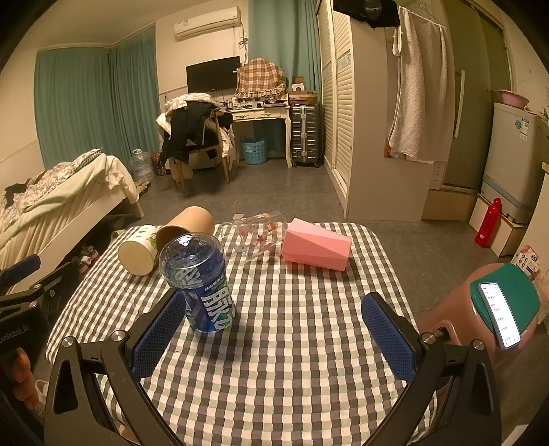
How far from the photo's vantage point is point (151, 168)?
96.00 inches

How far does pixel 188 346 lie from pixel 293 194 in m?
1.631

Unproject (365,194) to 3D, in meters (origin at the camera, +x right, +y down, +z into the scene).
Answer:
(0.581, -0.229, 1.255)

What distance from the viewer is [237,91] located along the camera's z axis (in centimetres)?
211.4

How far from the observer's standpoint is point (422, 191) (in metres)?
1.185

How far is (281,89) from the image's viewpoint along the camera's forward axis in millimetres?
2091

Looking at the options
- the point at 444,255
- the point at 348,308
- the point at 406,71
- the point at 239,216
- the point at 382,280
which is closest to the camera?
the point at 348,308

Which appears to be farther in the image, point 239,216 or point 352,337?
point 239,216

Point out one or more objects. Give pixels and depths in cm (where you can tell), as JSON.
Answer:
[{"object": "blue plastic cup", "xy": [199, 281], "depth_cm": 18.9}, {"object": "pink faceted cup", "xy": [317, 249], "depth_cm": 29.2}, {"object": "clear glass", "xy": [256, 237]}]

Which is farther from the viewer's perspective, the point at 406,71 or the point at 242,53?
the point at 242,53

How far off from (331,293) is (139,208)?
5.857 feet

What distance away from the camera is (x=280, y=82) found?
2080 mm

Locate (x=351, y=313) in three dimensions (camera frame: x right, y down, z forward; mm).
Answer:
(100, 108, 248)

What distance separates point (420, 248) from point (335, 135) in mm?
1240

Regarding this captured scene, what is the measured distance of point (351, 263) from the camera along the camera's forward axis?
323 millimetres

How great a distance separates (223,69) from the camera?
2037 mm

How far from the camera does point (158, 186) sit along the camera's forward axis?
2.206m

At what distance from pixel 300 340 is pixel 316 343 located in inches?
0.80
